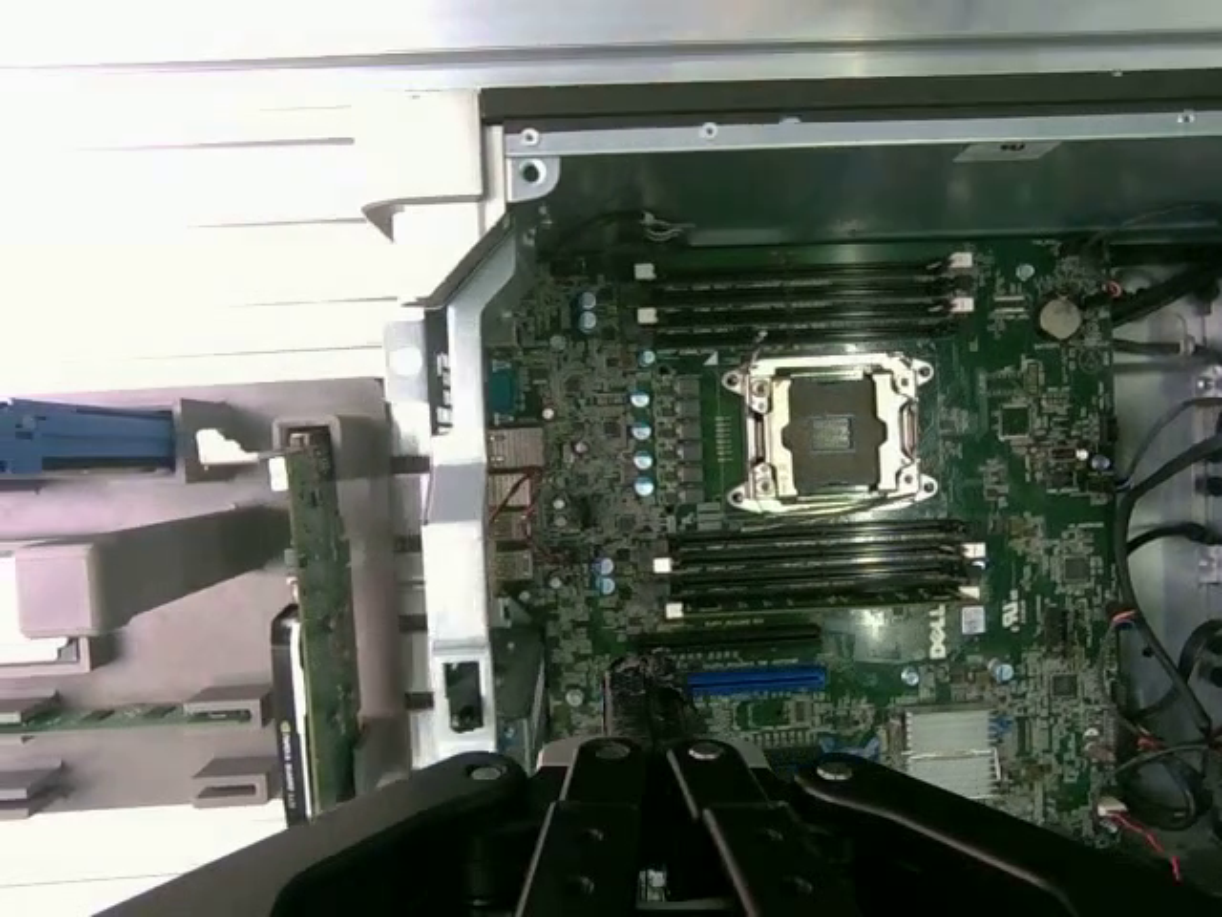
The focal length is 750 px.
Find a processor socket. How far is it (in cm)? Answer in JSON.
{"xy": [829, 421], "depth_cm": 35.9}
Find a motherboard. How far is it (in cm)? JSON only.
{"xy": [799, 482], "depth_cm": 35.9}
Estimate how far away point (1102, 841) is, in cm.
37.6
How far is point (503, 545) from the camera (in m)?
0.341
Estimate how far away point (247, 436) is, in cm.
36.7
